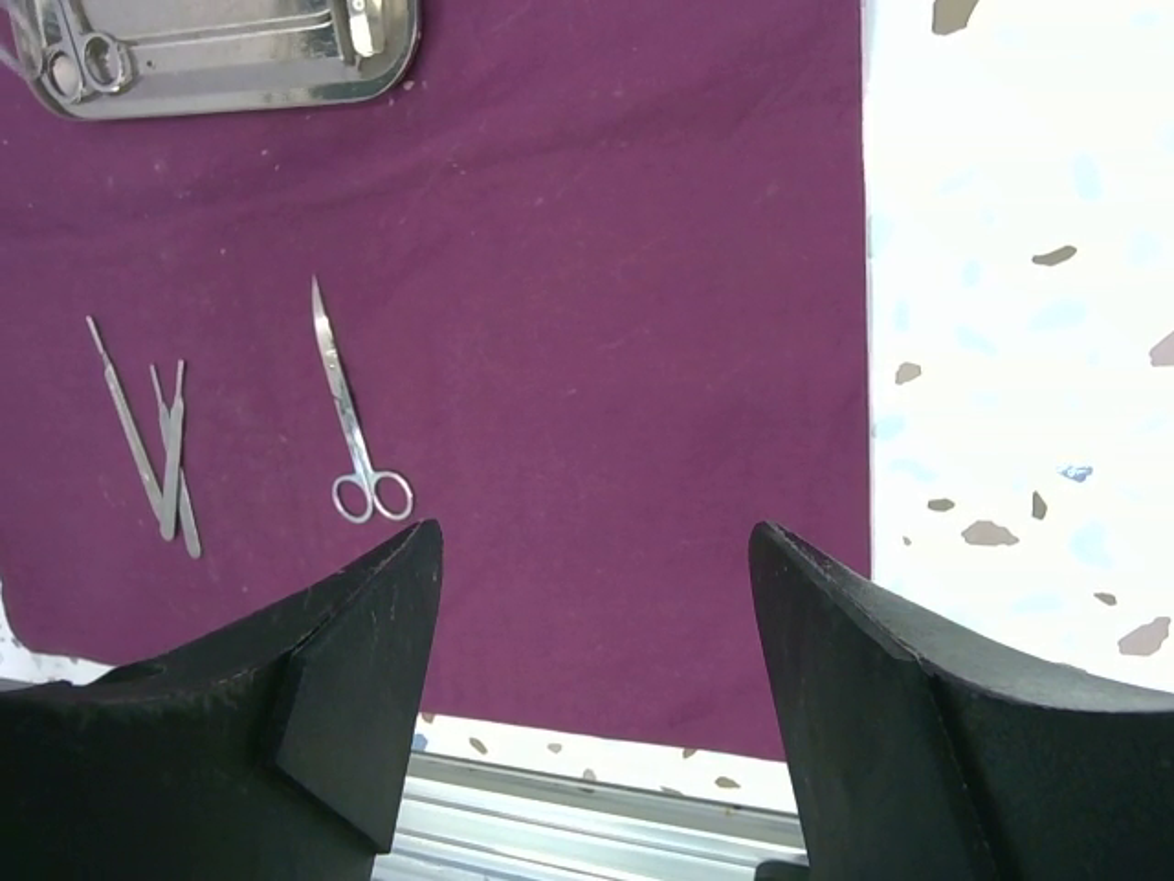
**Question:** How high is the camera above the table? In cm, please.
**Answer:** approx. 30.7 cm

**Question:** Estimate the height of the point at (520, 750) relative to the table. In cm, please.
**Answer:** approx. 0.0 cm

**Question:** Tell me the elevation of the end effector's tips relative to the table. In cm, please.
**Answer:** approx. 17.9 cm

